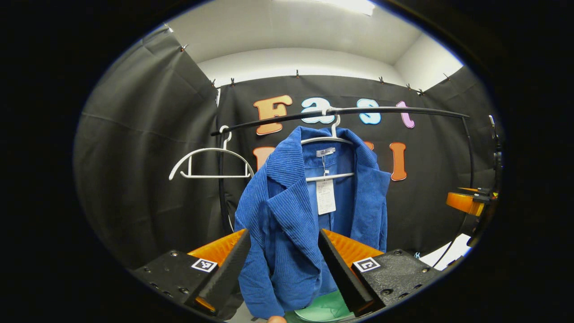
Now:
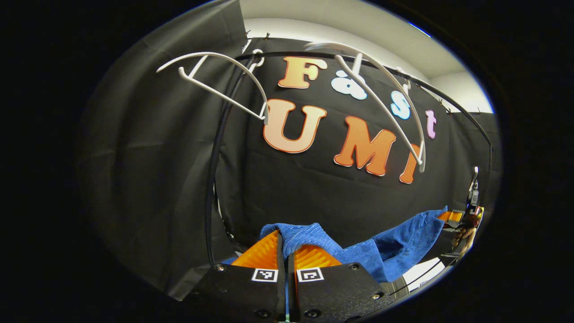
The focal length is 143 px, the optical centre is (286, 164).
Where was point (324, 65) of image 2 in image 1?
[289, 100]
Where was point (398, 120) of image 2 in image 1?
[371, 127]
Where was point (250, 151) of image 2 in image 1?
hidden
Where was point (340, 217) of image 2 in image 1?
hidden
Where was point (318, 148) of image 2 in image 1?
hidden
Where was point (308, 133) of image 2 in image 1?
hidden
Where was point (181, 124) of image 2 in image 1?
[191, 186]
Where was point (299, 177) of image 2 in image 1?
hidden
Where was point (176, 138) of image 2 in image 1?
[190, 198]
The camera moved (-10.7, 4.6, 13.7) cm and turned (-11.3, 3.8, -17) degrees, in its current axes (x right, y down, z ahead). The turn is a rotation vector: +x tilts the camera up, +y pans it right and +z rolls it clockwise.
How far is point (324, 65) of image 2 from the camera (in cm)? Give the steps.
In image 1: (289, 100)
Lens distortion: too large to triangulate
Depth by eye ~ 66.8 cm
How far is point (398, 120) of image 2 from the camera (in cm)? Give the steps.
In image 1: (371, 127)
Lens distortion: too large to triangulate
Depth by eye ~ 64.2 cm
